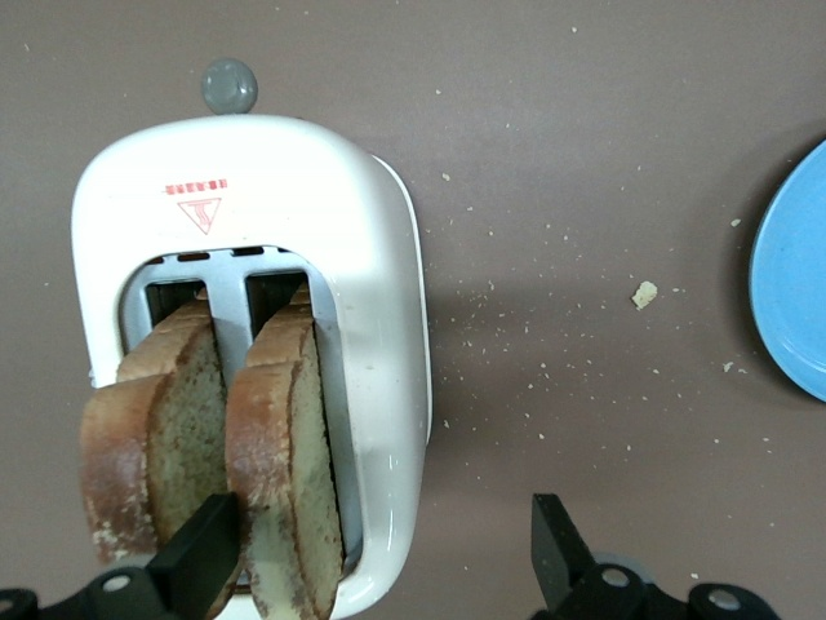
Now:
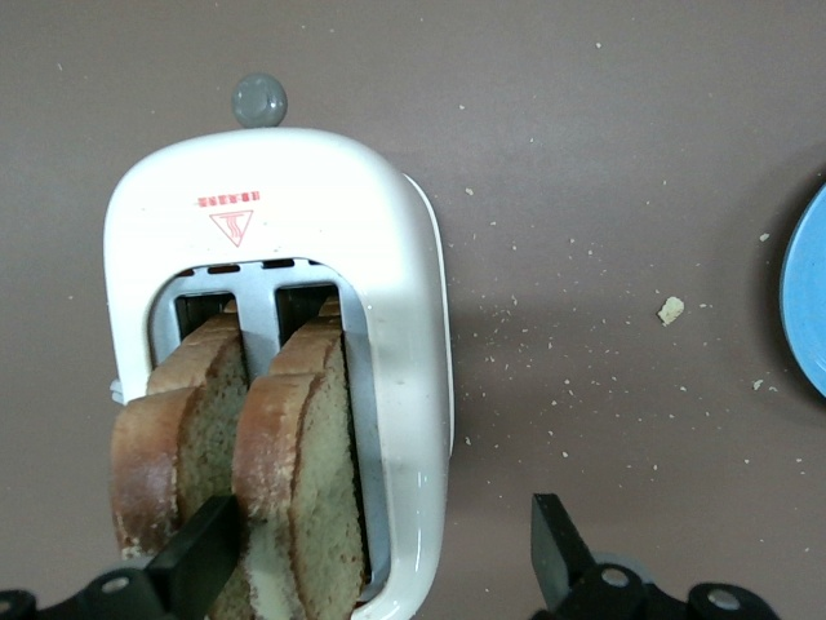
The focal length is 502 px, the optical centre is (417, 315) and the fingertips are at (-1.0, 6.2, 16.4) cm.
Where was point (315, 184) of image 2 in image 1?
[282, 171]
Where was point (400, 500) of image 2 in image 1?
[371, 483]
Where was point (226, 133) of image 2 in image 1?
[195, 119]
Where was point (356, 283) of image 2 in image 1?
[325, 270]
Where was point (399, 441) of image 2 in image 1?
[369, 424]
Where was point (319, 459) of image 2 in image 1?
[302, 444]
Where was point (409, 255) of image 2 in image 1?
[379, 242]
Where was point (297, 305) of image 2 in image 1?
[270, 291]
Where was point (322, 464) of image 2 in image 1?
[304, 449]
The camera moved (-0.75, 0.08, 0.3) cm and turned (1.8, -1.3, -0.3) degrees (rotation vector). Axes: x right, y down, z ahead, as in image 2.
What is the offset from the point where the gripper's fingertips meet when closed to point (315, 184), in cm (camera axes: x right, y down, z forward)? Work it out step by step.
Same point in image 1: (282, 171)
Lens distortion: small
Without the rotation = (282, 171) rotated by (-1.8, 1.3, 0.3) degrees = (296, 188)
Shift in x = 296 - 315 = -19 px
Pixels from centre = 296 - 417 = -121 px
Depth = (focal length × move right - pixels from centre × move ahead) / shift = (502 × (-0.75) - (-121) × 0.3) / (-19) = (-376.5 - (-36.3)) / (-19) = -340.2 / (-19) = 17.9 cm
Right of the camera = (x - centre x) × depth / focal length = (315 - 417) × 17.9 / 502 = -3.6 cm
Down from the camera = (y - centre y) × depth / focal length = (184 - 315) × 17.9 / 502 = -4.7 cm
From the fingertips = (right, down, depth) - fingertips = (-3.6, -4.7, 17.9) - (-1.0, 6.2, 16.4) = (-2.6, -10.9, 1.5) cm
Is that point where the fingertips would close? no
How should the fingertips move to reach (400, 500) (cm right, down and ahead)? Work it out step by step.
Same point in image 1: (371, 483)
Lens distortion: small
Without the rotation = (371, 483) rotated by (-1.8, 1.3, 0.3) degrees = (381, 500)
Shift in x = 381 - 400 = -19 px
Pixels from centre = 381 - 417 = -36 px
Depth = (focal length × move right - pixels from centre × move ahead) / shift = (502 × (-0.75) - (-36) × 0.3) / (-19) = (-376.5 - (-10.8)) / (-19) = -365.7 / (-19) = 19.2 cm
Right of the camera = (x - centre x) × depth / focal length = (400 - 417) × 19.2 / 502 = -0.7 cm
Down from the camera = (y - centre y) × depth / focal length = (500 - 315) × 19.2 / 502 = 7.1 cm
From the fingertips = (right, down, depth) - fingertips = (-0.7, 7.1, 19.2) - (-1.0, 6.2, 16.4) = (0.3, 0.9, 2.8) cm
Is that point where the fingertips would close? no
